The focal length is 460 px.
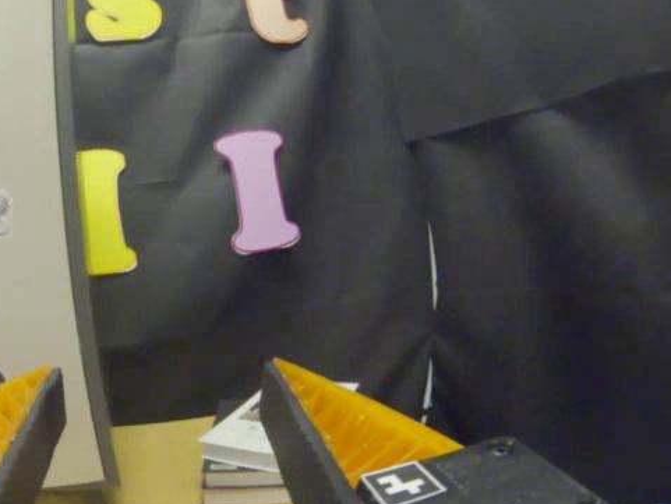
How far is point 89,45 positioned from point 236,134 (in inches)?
13.54

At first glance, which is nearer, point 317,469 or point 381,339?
point 317,469

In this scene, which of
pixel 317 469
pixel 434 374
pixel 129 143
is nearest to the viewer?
pixel 317 469

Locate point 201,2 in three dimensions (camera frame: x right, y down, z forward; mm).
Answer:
(-229, -572, 747)

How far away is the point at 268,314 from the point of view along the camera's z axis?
869mm

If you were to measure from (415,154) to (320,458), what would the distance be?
933mm

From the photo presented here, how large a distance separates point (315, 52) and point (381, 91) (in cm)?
17.0

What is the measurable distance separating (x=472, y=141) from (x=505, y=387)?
0.573m

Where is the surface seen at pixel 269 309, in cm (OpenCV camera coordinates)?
(-12.4, 12.7, 86.9)

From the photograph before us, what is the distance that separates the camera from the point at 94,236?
0.729 m

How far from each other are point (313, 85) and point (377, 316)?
1.782 ft

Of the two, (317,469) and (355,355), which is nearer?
(317,469)

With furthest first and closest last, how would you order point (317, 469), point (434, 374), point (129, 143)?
1. point (434, 374)
2. point (129, 143)
3. point (317, 469)

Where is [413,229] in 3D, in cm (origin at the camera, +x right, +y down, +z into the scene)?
(17.1, -4.9, 96.2)

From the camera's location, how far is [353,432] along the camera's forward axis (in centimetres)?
11.0

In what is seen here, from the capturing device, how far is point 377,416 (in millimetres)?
115

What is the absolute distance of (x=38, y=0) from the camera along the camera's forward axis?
8.28 inches

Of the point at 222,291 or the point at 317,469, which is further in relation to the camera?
the point at 222,291

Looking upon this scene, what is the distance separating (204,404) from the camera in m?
0.863

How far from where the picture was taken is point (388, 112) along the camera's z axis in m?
0.922

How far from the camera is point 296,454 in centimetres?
11.1

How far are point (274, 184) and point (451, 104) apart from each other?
414 mm

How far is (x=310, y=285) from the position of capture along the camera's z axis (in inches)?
35.08
